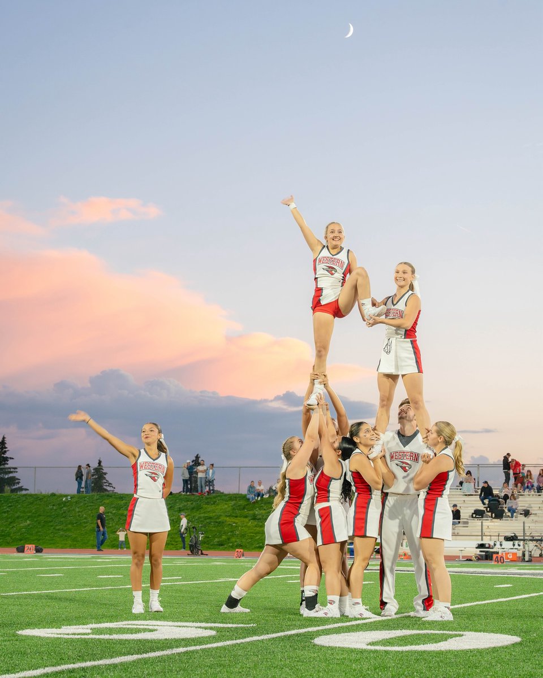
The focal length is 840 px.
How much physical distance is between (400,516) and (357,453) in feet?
2.69

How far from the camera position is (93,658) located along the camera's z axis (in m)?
5.68

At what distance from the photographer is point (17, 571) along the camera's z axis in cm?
1786

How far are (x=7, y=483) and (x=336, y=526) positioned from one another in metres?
40.1

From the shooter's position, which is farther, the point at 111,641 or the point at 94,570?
the point at 94,570

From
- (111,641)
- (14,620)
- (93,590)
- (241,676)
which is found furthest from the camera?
(93,590)

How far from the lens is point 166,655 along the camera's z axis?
5.80 m

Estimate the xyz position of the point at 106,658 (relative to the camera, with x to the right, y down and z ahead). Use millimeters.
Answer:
(-1110, 2154, 5664)

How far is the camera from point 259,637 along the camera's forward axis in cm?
685

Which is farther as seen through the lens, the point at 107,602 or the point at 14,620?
the point at 107,602

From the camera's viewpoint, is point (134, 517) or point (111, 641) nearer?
point (111, 641)

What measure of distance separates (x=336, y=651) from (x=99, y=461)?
3971cm

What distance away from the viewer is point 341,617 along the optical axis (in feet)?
27.4

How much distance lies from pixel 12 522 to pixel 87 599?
31598 mm

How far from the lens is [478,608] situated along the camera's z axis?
985cm

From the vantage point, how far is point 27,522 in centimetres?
4022

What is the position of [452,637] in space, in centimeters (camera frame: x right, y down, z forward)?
(149, 246, 693)

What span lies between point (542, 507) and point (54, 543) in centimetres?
2113

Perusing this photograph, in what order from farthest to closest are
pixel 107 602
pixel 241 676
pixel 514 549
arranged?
pixel 514 549
pixel 107 602
pixel 241 676

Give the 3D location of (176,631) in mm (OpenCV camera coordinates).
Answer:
(-807, 2483, 7121)

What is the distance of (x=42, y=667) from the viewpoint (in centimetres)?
530

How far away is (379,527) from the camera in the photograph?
8648 millimetres

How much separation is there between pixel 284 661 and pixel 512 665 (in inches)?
59.5
